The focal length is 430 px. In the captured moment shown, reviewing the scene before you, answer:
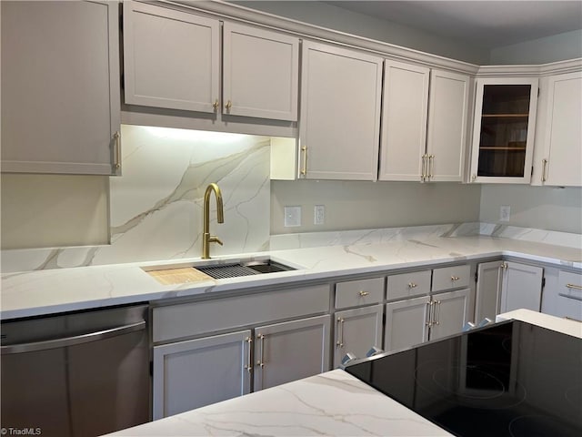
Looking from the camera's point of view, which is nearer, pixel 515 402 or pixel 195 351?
pixel 515 402

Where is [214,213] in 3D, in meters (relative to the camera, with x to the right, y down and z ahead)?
(-0.43, -0.03, 2.44)

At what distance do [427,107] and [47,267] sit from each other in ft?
7.93

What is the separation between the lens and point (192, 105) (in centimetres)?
201

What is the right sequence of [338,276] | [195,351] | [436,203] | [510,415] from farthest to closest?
1. [436,203]
2. [338,276]
3. [195,351]
4. [510,415]

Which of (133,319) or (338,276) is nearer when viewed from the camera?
(133,319)

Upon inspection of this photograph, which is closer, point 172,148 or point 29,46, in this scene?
point 29,46

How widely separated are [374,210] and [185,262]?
4.86 feet

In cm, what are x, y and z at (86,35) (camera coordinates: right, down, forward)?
(-83, -74, 176)

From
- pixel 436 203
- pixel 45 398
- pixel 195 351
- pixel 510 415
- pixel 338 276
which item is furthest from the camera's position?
pixel 436 203

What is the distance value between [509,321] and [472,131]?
205 centimetres

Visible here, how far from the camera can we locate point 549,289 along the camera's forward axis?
2746 millimetres

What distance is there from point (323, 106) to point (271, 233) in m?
0.82

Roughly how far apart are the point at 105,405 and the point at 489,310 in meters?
2.43

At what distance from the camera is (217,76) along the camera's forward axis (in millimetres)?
2061

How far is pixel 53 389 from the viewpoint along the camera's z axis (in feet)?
5.04

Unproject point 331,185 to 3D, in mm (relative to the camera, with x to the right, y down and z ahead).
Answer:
(275, -225, 2934)

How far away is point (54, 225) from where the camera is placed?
2035 mm

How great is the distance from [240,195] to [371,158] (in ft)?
2.74

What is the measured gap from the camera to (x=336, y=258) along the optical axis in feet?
8.21

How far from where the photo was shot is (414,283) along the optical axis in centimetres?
252

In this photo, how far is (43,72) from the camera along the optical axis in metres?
1.69

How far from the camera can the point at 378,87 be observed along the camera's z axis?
2.63m
